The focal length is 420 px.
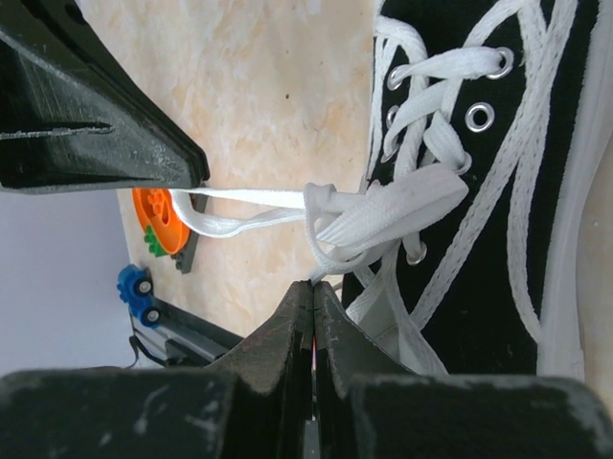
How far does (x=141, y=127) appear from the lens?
15.6 cm

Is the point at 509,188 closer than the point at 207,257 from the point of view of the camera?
Yes

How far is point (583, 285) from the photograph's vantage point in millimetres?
152

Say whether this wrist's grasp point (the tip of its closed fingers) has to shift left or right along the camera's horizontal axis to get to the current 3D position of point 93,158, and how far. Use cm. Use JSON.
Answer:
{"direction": "left", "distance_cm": 8.8}

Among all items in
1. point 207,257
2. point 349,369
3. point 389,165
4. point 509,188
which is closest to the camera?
point 349,369

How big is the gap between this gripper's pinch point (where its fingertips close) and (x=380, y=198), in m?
0.046

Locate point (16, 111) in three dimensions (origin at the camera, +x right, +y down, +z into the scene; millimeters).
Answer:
(-115, -47, 168)

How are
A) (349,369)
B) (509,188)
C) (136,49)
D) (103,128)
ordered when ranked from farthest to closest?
(136,49)
(103,128)
(509,188)
(349,369)

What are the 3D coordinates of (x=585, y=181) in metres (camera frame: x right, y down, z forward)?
(0.088, -0.015, 0.125)

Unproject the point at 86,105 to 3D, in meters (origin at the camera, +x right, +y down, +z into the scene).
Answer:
(-0.082, -0.046, 0.157)

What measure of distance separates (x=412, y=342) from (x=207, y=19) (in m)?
0.328

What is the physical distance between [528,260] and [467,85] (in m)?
0.054

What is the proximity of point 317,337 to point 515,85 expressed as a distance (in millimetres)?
86

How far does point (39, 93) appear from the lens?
0.525ft

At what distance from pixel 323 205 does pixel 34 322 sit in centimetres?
71.1

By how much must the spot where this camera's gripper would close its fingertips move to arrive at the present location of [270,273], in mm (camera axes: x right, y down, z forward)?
(-32, 15, 192)

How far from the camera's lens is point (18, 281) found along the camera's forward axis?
25.88 inches

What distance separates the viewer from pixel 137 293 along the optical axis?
0.613m

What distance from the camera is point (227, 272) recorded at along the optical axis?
0.406 meters

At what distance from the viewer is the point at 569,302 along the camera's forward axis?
142 mm

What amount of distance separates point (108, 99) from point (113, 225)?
645 millimetres

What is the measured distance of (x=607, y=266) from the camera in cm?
14.5

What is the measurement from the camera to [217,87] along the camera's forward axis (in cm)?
35.4

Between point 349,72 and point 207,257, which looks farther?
point 207,257

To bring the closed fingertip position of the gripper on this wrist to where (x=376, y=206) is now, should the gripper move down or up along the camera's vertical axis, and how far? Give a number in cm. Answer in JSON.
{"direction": "up", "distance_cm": 2.8}

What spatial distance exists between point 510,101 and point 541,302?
62mm

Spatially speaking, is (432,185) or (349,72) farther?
(349,72)
